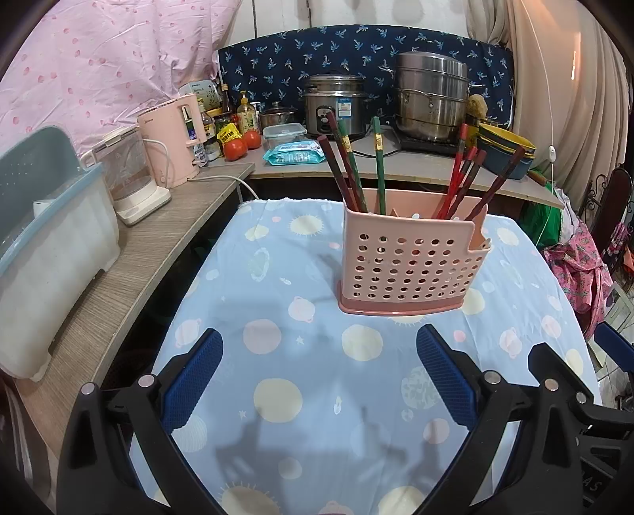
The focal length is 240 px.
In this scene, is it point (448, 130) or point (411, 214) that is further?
point (448, 130)

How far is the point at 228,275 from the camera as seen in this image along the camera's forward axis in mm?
363

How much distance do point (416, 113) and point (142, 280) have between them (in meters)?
0.870

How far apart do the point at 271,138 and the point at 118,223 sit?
54.3 centimetres

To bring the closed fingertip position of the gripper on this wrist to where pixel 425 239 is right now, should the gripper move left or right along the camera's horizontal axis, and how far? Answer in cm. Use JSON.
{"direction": "right", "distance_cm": 10.8}

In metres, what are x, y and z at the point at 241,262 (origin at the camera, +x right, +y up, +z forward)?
(-0.124, -0.010, 0.383)

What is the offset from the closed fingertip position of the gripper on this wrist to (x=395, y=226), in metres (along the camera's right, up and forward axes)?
(0.073, 0.063, 0.089)

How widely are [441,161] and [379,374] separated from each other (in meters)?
0.714

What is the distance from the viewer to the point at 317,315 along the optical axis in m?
0.304

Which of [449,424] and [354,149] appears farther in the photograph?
[354,149]

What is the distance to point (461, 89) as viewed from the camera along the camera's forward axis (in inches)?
22.18

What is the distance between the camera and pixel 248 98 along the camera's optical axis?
102.4cm

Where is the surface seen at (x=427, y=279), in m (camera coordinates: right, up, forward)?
(0.128, -0.027, 0.263)

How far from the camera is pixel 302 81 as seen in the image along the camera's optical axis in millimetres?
930

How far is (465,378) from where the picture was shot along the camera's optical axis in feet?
0.215

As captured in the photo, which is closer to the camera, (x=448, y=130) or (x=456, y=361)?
(x=456, y=361)

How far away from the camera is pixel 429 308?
29.7 cm

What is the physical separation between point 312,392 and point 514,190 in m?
0.771

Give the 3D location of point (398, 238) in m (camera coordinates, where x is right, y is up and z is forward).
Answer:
(0.079, 0.018, 0.229)

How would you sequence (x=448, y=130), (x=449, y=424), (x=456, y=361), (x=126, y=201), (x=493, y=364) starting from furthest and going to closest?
(x=448, y=130) → (x=126, y=201) → (x=493, y=364) → (x=449, y=424) → (x=456, y=361)

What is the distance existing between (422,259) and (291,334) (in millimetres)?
176

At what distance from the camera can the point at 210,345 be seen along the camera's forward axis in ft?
0.313

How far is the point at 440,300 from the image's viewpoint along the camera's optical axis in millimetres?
291

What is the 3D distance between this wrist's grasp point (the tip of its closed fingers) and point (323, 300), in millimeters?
194

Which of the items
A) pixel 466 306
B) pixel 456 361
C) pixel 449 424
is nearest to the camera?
pixel 456 361

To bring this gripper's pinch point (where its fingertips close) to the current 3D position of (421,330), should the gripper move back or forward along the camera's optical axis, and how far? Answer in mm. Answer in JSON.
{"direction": "back", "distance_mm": 25}

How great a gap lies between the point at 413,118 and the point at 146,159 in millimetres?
822
